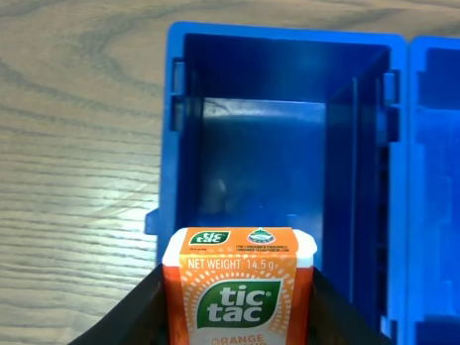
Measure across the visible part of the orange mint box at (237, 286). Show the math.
Physical size ≈ 3.5 cm
Endpoints: (166, 286), (310, 286)
Apparent size = 310 - 166 = 144 px
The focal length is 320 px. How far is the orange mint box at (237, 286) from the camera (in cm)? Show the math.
Distance = focal length * physical size / apparent size = 320 * 3.5 / 144 = 7.8 cm
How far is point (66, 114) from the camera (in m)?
0.207
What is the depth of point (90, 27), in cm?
21.1
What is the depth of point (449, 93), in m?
0.178
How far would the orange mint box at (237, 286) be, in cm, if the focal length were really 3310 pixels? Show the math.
Distance = focal length * physical size / apparent size = 3310 * 3.5 / 144 = 80.5 cm
